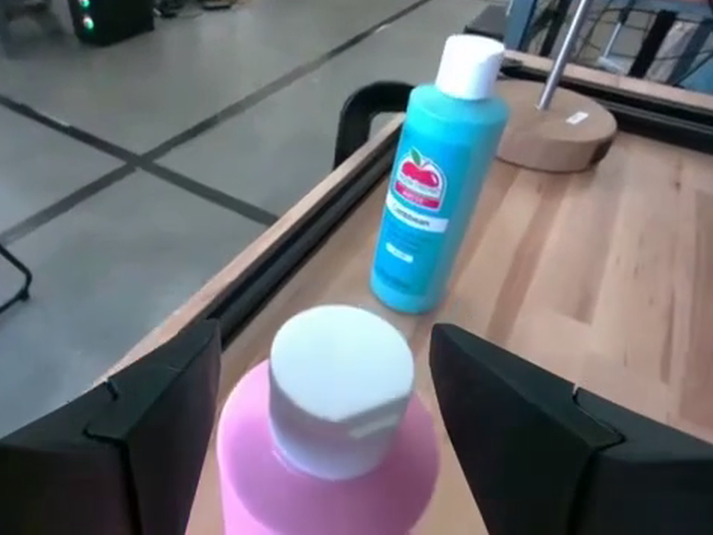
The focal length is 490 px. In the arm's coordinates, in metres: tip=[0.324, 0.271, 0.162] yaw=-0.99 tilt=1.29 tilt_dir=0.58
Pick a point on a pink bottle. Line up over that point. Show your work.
Pink bottle: at (324, 446)
Going straight down, the gripper lands at: (334, 353)
Error right in the picture ≈ -0.004 m
Error up in the picture ≈ -0.026 m
Picture right, in the arm's axes = (cos(yaw), sin(yaw)) = (cos(-0.99), sin(-0.99)) = (0.549, -0.836)
Picture up, in the arm's axes = (-sin(yaw), cos(yaw)) = (0.836, 0.549)
Move = error right · picture right + error up · picture up = -0.004 · (0.549, -0.836) + (-0.026) · (0.836, 0.549) = (-0.024, -0.011) m
Target = tip + move = (0.324, 0.271) + (-0.024, -0.011) = (0.300, 0.260) m
Distance to move = √((-0.024)² + (-0.011)²) = 0.026 m
Lined up before moving (within 0.02 m)? 0.026 ≥ 0.02, so no
